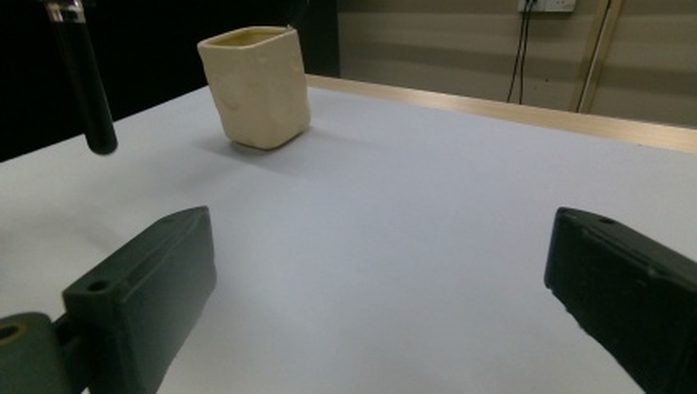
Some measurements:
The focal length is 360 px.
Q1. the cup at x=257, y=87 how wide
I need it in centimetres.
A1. I'd estimate 9.9 cm.

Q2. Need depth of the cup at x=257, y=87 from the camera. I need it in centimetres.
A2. 33.8 cm, roughly.

